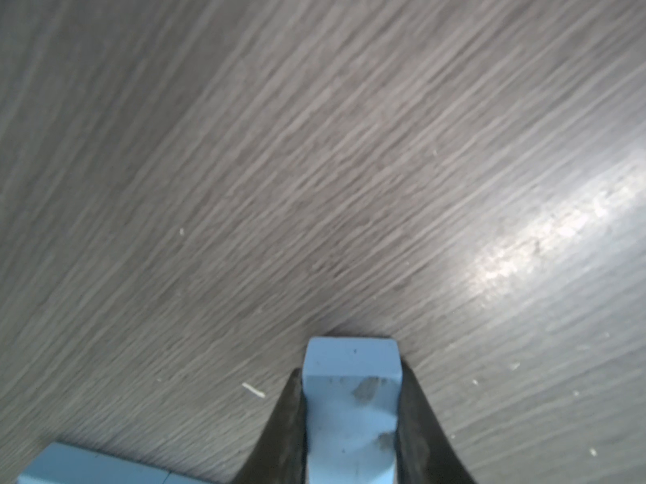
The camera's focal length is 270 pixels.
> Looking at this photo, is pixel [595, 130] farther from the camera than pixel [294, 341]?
no
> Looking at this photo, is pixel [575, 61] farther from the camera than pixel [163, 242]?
no
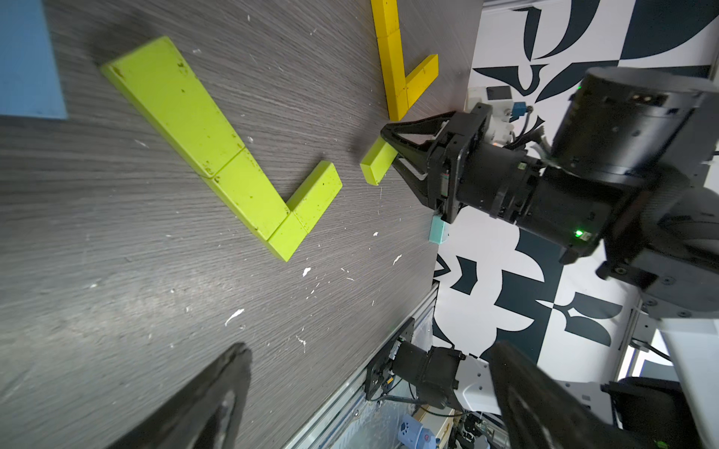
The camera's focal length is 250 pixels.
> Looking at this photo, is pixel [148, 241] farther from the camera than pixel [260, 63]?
no
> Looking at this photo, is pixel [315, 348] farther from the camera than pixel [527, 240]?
no
